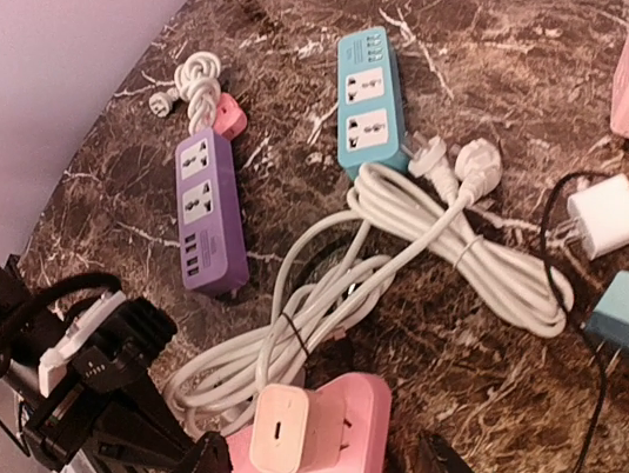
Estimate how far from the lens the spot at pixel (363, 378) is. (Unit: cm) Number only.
20.1
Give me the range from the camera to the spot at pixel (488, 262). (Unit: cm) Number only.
22.1
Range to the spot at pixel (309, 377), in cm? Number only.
28.0
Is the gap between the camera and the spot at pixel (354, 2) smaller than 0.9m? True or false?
True
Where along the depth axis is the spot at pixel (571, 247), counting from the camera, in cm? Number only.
23.1
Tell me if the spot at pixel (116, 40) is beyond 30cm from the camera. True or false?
True
